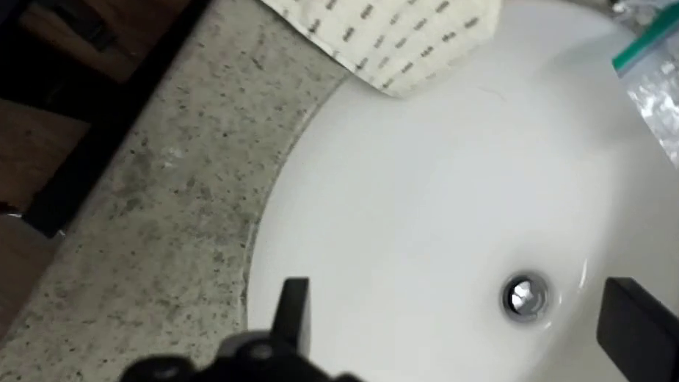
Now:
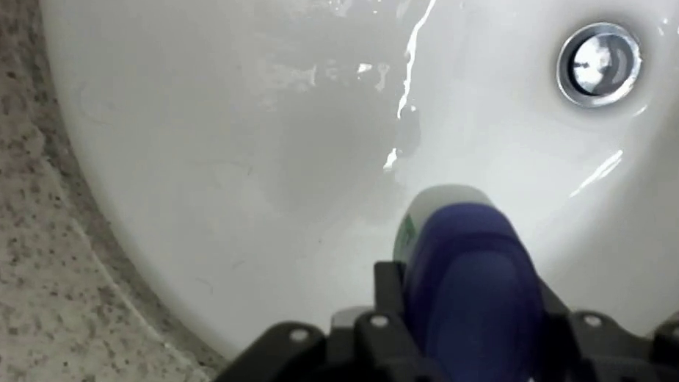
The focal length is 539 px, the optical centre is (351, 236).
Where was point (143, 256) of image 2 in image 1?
hidden
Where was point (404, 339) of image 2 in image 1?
on the gripper
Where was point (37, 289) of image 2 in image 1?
out of view
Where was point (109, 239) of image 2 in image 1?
hidden
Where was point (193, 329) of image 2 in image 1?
out of view
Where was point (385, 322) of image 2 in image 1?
on the gripper
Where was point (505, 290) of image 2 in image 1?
moved
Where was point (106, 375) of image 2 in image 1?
out of view
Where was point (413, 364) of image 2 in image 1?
on the gripper
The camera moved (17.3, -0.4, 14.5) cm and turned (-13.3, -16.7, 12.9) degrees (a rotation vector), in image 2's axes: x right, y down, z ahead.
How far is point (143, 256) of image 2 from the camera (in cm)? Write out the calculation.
Match in image 1: hidden, so can't triangulate
Estimated depth: about 26.6 cm
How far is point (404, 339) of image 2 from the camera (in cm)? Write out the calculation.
Match in image 1: it moves with the camera, so can't triangulate
Estimated depth: about 11.9 cm
